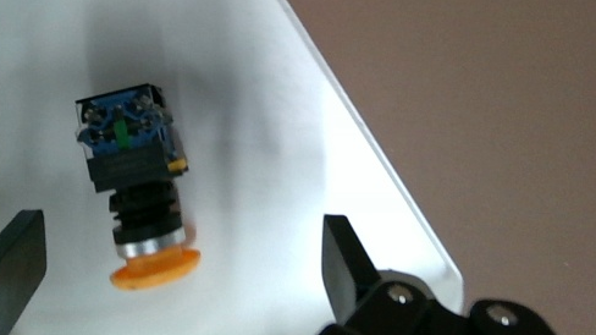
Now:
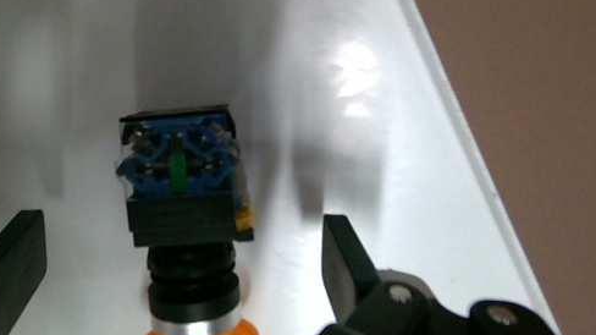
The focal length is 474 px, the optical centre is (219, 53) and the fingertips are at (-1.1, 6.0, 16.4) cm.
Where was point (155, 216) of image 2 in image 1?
[108, 167]
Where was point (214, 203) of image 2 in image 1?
[149, 152]
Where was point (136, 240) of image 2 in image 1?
[96, 187]
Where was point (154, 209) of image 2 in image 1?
[107, 162]
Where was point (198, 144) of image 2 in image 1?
[134, 112]
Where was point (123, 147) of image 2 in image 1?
[81, 122]
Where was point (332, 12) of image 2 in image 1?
[228, 9]
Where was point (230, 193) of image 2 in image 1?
[160, 144]
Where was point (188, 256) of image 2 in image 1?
[136, 193]
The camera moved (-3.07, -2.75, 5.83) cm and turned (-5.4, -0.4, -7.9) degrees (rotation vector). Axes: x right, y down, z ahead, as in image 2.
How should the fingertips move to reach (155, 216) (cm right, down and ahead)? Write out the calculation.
Same point in image 1: (108, 167)
Lens distortion: small
Corrected for the turn = (108, 167) rotated by (5.4, 0.4, 7.9) degrees = (102, 105)
Shift in y = 105 - 216 = -111 px
Pixels from centre = 105 - 53 = 52 px
Depth = (focal length * move down - pixels from centre * move ahead) / shift = (474 * (-2.75) - 52 * 5.83) / (-111) = (-1303.5 - 303.16) / (-111) = -1606.66 / (-111) = 14.5 cm
Right of the camera = (x - centre x) * depth / focal length = (155 - 219) * 14.5 / 474 = -2.0 cm
Down from the camera = (y - centre y) * depth / focal length = (216 - 53) * 14.5 / 474 = 5.0 cm
Offset = (right, down, depth) - fingertips = (-2.0, 5.0, 14.5) - (-1.1, 6.0, 16.4) = (-0.9, -1.0, -1.9) cm
Between the fingers? maybe
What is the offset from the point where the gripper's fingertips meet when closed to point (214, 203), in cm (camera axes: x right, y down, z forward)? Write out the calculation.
Same point in image 1: (149, 152)
Lens distortion: small
Corrected for the turn = (149, 152) rotated by (5.4, 0.4, 7.9) degrees = (144, 96)
Shift in y = 96 - 203 = -107 px
Pixels from centre = 96 - 53 = 43 px
Depth = (focal length * move down - pixels from centre * move ahead) / shift = (474 * (-2.75) - 43 * 5.83) / (-107) = (-1303.5 - 250.69) / (-107) = -1554.19 / (-107) = 14.5 cm
Right of the camera = (x - centre x) * depth / focal length = (214 - 219) * 14.5 / 474 = -0.2 cm
Down from the camera = (y - centre y) * depth / focal length = (203 - 53) * 14.5 / 474 = 4.6 cm
Offset = (right, down, depth) - fingertips = (-0.2, 4.6, 14.5) - (-1.1, 6.0, 16.4) = (0.9, -1.4, -1.9) cm
Between the fingers? maybe
